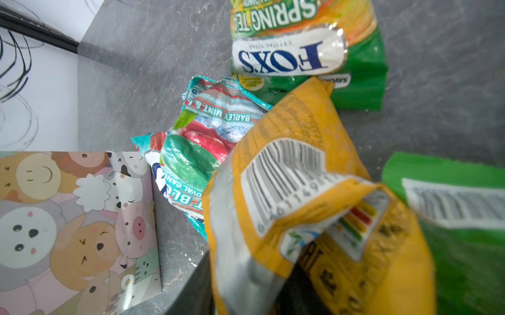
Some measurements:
[request] How far away does the packet near (297, 40) sit from the point where this was shot? (in cm) Reply in plain English.
[reply] Estimated at 10.8 centimetres.
[request] which direction should the robot hand go, and how much, to face the packet near (297, 40) straight on
(in cm) Reply in plain English.
[reply] 2.9 centimetres right and 9.9 centimetres up.
